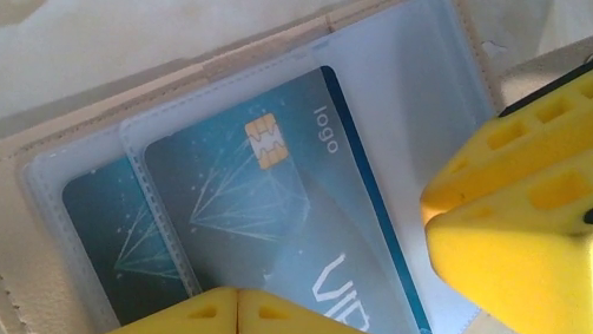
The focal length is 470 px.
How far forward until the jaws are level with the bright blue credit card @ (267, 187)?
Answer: Approx. 23 mm
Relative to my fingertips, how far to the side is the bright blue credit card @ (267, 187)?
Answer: 7 mm right
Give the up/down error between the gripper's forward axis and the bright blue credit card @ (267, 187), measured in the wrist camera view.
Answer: 15 mm up
